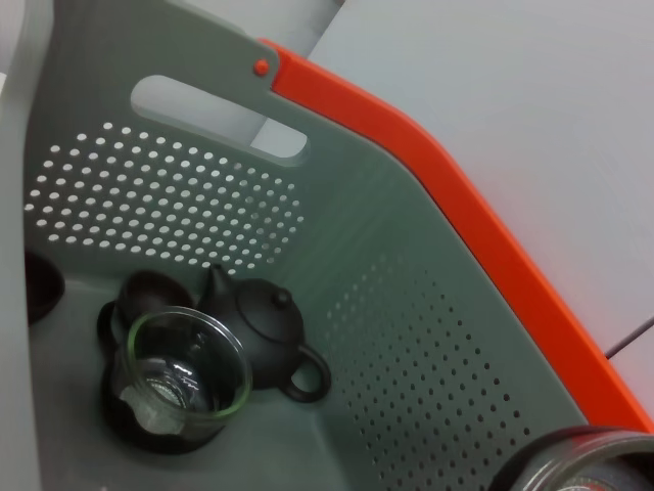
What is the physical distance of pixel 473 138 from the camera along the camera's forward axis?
418 mm

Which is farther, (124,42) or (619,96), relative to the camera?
(619,96)

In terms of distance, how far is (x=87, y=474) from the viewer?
304 mm

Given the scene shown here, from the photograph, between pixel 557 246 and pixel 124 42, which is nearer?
pixel 124 42

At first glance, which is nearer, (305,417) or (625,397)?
(625,397)

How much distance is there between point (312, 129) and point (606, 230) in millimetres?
173

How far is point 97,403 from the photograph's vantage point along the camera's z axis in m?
0.34

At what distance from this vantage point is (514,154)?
38.8 centimetres

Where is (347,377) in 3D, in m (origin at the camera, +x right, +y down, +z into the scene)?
(0.010, 0.087, 0.419)

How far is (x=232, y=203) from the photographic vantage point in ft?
1.28

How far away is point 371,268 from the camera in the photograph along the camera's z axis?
41.3cm

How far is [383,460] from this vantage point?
381 mm

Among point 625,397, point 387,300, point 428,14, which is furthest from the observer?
point 428,14

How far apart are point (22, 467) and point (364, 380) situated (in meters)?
0.28

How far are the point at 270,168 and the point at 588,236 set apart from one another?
0.619 feet

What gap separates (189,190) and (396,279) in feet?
0.46

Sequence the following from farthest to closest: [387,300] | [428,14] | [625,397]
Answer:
[428,14], [387,300], [625,397]

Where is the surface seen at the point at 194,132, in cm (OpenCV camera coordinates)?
(-7.8, -6.6, 35.2)

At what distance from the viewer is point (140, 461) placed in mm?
326

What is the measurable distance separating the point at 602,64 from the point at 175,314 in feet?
0.93

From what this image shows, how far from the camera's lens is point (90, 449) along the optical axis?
1.031ft

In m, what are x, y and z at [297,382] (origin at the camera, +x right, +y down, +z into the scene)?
(-0.025, 0.093, 0.435)

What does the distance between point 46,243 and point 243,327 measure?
0.404ft
